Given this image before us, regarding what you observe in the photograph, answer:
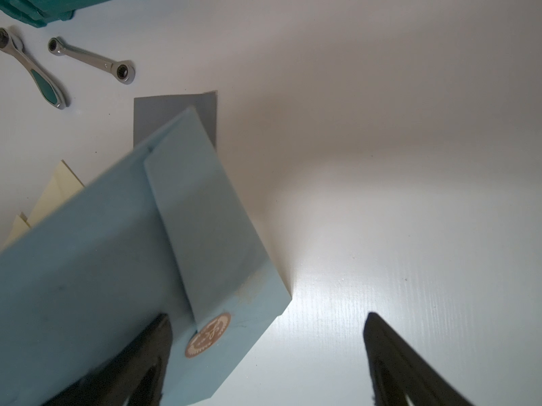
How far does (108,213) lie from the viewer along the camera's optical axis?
6.9cm

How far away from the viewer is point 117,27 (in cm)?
27.5

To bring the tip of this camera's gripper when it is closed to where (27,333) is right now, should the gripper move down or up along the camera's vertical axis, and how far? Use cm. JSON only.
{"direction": "up", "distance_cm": 1.8}

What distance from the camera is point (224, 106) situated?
0.813ft

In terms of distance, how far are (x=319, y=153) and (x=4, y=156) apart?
462 millimetres

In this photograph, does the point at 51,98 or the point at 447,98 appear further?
the point at 51,98

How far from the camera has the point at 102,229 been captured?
68 mm

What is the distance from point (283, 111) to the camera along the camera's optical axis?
9.22 inches

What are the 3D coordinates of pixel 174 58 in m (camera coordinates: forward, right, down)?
(0.259, -0.112, -0.158)

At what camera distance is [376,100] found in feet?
0.71

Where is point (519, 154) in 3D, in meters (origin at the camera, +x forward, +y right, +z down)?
(0.195, 0.207, -0.038)

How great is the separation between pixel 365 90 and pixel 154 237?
219 mm

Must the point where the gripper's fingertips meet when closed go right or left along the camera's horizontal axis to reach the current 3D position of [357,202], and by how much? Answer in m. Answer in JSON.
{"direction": "right", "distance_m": 0.085}

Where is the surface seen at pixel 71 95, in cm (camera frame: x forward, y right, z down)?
(29.6, -26.8, -13.4)

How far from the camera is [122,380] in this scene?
0.07 m

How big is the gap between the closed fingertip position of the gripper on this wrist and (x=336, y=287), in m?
0.15

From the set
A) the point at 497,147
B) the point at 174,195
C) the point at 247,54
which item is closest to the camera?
the point at 174,195

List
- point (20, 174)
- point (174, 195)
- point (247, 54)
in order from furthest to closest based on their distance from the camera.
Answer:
1. point (20, 174)
2. point (247, 54)
3. point (174, 195)

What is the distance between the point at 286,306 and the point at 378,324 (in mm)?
165

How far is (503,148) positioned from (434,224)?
79 mm

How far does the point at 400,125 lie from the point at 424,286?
139mm

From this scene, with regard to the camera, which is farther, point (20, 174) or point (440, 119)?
point (20, 174)

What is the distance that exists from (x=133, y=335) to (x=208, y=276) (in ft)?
0.12

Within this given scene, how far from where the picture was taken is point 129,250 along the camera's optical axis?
0.247ft

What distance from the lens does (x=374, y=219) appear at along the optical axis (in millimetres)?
220

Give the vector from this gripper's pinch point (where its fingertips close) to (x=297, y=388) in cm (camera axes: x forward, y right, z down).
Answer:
(14.5, 2.9, 13.1)

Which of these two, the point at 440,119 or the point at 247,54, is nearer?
the point at 440,119
